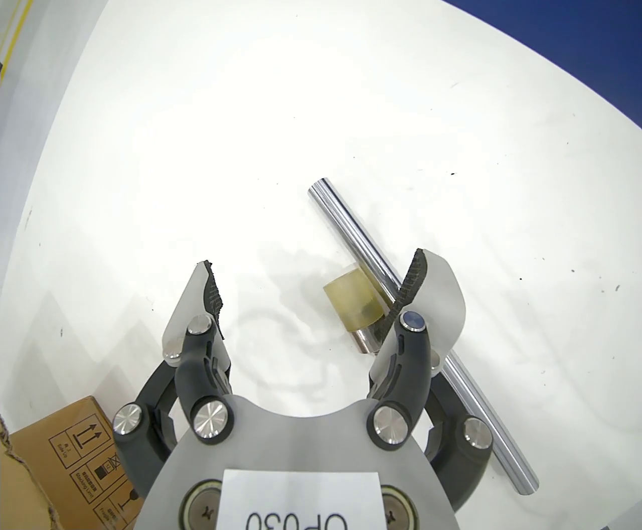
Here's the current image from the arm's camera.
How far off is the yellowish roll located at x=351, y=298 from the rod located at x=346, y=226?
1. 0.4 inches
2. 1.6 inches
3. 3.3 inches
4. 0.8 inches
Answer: 2
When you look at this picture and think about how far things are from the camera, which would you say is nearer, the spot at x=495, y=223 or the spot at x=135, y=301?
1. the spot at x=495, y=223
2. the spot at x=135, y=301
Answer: 1
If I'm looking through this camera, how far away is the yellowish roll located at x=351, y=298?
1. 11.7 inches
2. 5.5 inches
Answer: 2
